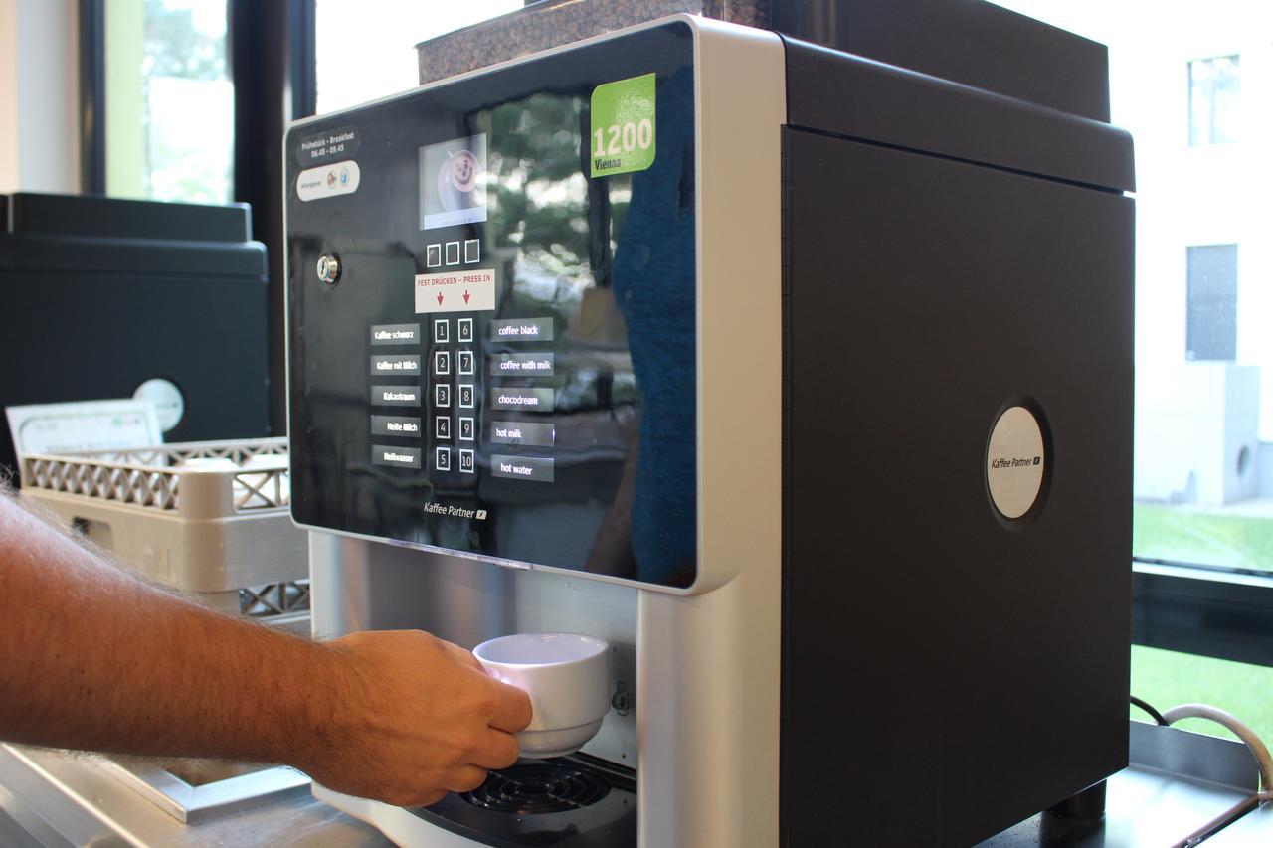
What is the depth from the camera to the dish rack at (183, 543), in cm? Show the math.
Opposite edges: (19, 493), (289, 493)
Physical size parallel to the image plane ≈ 19.7 cm
Size in pixels = 289 - 19 = 270 px
Focal length ≈ 1170 px
Depth = focal length · physical size / size in pixels = 1170 · 19.7 / 270 = 85.4 cm
